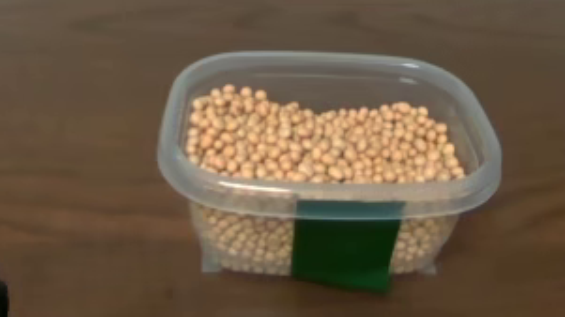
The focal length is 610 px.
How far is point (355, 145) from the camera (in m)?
0.320
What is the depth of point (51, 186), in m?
0.353
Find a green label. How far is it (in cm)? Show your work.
Position in the image: (340, 246)
Edge pixels: (295, 238), (393, 248)
Size in the image = sqrt((393 - 295)^2 + (248 - 238)^2) = 99 px
Actual size ≈ 4.5 cm
Depth = focal length * actual size / size in the image = 610 * 4.5 / 99 = 27.7 cm
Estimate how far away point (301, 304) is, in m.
0.293
